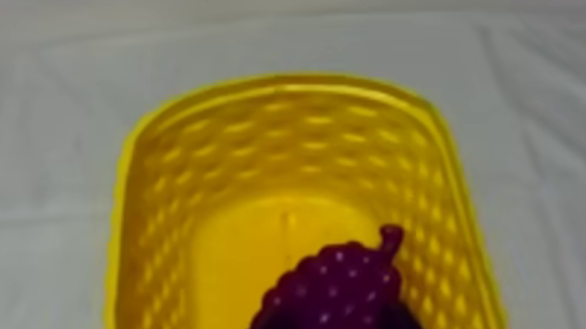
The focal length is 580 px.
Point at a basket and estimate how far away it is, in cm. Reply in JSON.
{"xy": [160, 207], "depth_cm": 33.0}
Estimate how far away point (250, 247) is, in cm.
37.6
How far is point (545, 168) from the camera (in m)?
0.43
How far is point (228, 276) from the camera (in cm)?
36.2
